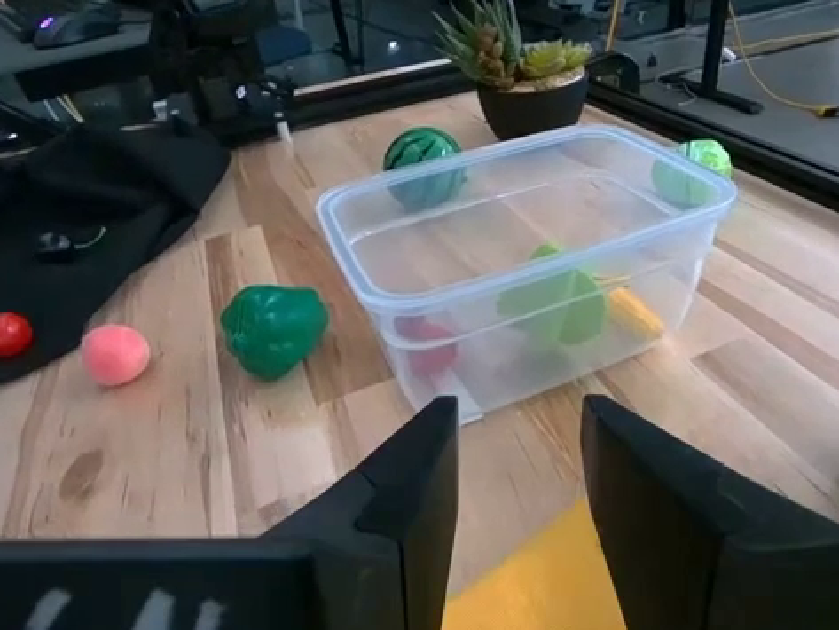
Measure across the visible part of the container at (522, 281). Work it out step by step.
Actual size ≈ 13.0 cm
Opposite edges: (503, 144), (593, 370)
Apparent size = √((593 − 503)² + (370 − 144)²) = 243 px
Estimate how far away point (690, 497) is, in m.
0.066
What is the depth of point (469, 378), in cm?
25.2
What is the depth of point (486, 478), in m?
0.246
